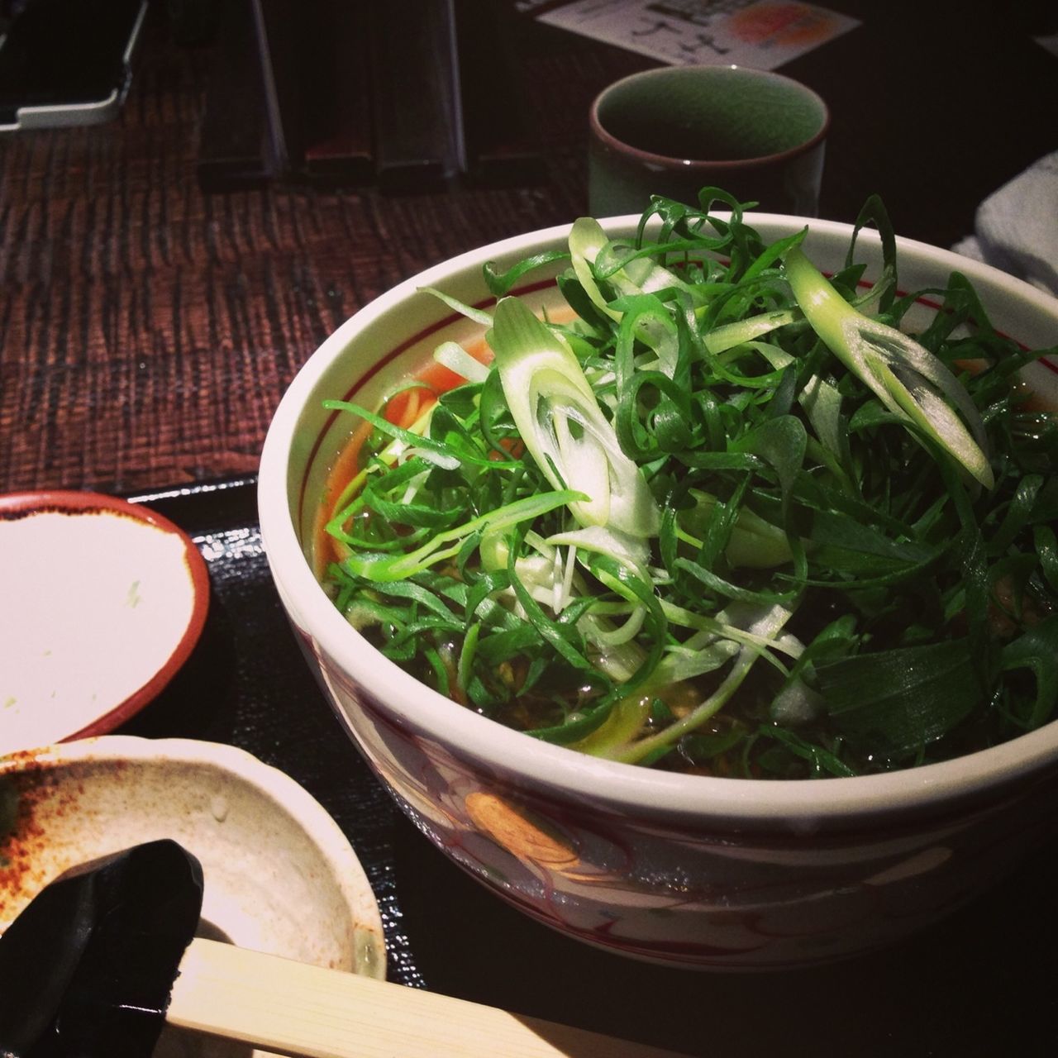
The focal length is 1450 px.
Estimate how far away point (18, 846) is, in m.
0.378
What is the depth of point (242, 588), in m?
0.426
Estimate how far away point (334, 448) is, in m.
0.352
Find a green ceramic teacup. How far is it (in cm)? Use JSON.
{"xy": [707, 140], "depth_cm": 47.8}
